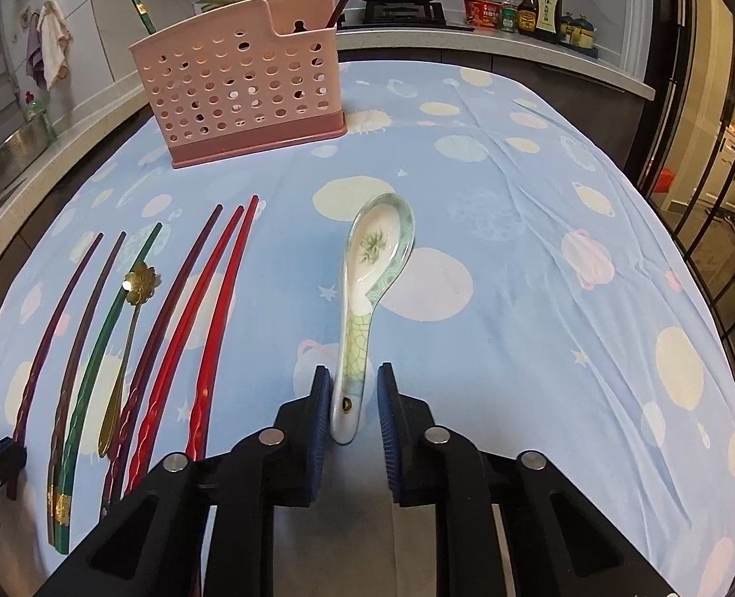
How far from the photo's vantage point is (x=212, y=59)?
0.598 ft

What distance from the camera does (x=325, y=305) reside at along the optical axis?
0.15 metres

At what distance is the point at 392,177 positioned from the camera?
215mm

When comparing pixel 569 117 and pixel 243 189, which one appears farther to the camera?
pixel 569 117

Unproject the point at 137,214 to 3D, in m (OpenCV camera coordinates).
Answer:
(-0.202, -0.075, 0.219)

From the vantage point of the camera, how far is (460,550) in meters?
0.04

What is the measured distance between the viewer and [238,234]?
7.24 inches

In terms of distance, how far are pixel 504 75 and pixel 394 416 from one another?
780 millimetres

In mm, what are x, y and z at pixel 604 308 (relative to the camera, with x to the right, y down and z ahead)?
(133, 6, 140)

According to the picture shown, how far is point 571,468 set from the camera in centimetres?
9.6

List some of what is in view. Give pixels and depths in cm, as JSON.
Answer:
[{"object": "ceramic spoon", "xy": [373, 281], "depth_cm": 15.3}]

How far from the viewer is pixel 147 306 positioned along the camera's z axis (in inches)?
6.18

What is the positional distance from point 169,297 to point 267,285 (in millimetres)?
62

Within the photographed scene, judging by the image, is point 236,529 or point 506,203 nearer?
point 236,529

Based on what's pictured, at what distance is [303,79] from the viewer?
0.22 m

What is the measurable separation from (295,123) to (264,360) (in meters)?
0.22

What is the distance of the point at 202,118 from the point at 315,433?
0.29m

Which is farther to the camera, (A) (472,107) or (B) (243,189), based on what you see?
(A) (472,107)
